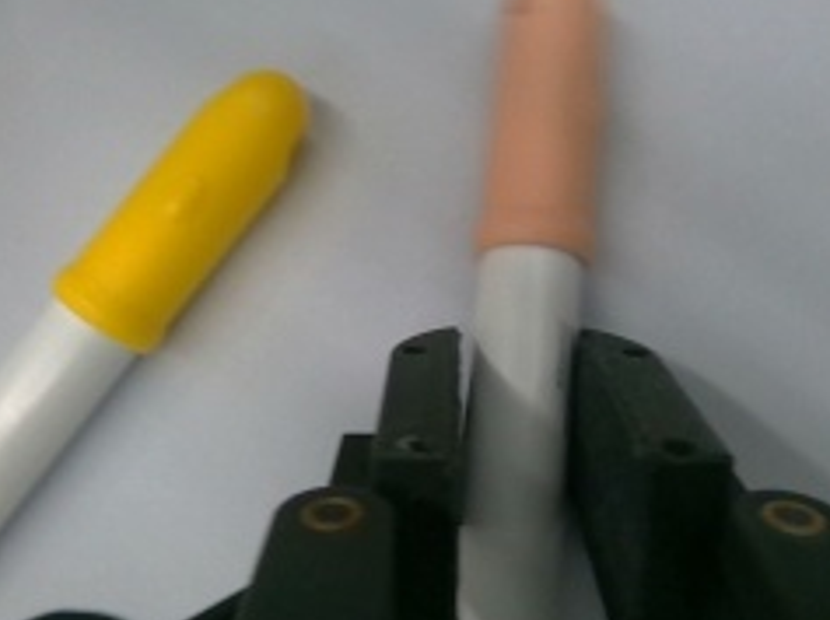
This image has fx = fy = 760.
Q: Suppose a tracker confused the two and placed the peach cap seen at (541,106) at the yellow cap seen at (190,204)'s location. In the image, is its error toward the left or right?
A. right B. left
A: B
Q: If a tape measure were stretched from the yellow cap seen at (190,204) to the peach cap seen at (541,106), which way would it unroll in the image, left or right?
A. right B. left
A: A
